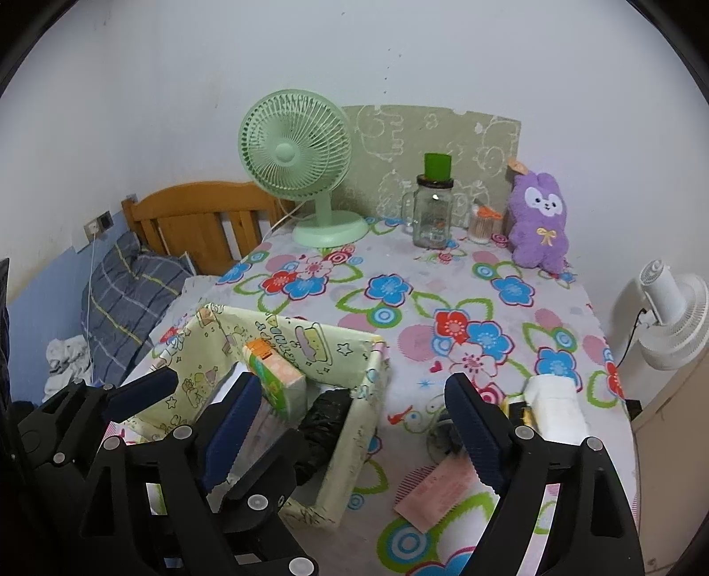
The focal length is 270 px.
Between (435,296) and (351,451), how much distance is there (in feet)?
0.989

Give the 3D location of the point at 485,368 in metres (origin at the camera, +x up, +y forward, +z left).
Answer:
(-0.078, 0.294, -0.160)

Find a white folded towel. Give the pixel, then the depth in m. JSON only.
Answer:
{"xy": [554, 399], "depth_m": 0.218}

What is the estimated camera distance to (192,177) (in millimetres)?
737

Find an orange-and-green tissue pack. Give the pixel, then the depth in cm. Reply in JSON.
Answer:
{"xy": [279, 381], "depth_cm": 20.8}

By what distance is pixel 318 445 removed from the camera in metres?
0.191

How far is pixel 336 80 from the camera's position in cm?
46.3

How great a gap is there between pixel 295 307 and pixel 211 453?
13.52 inches

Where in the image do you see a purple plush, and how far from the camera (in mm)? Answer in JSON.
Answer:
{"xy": [539, 222], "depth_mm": 416}

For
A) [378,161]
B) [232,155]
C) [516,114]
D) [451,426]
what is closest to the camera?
[451,426]

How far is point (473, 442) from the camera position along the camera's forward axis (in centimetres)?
8.2

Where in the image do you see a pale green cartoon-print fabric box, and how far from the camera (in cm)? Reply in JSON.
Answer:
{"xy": [310, 341], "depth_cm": 24.0}

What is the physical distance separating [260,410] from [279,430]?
3.0 centimetres

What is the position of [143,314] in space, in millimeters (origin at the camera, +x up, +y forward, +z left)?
(-36, 708, 691)

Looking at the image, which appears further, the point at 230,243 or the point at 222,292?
the point at 230,243

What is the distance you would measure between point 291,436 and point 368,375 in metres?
0.094

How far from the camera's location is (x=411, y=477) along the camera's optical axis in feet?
0.685

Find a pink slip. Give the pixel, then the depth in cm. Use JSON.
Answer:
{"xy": [437, 492], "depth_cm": 18.6}

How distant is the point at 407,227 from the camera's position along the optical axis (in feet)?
1.977

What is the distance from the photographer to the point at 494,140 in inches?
17.70

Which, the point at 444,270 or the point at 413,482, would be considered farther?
the point at 444,270

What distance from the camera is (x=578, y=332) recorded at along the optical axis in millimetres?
316
